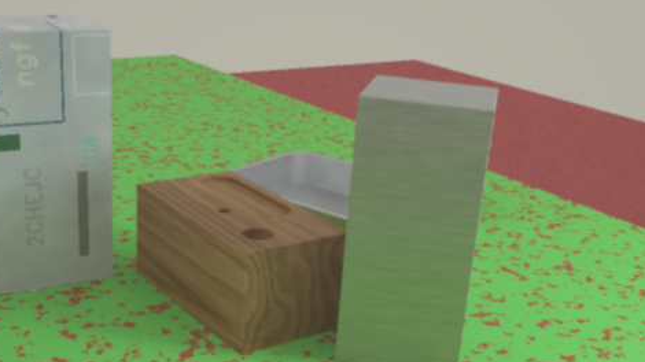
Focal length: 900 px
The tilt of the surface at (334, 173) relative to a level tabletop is 90 degrees.
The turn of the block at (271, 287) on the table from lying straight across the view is 53 degrees.
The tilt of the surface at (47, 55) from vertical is 0 degrees.
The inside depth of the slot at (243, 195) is 0.3 centimeters.
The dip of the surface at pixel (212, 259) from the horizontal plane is 90 degrees.
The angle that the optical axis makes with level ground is 18 degrees.
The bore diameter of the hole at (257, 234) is 1.9 centimeters.
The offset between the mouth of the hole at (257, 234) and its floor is 0.6 centimeters.
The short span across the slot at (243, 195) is 2.7 centimeters.
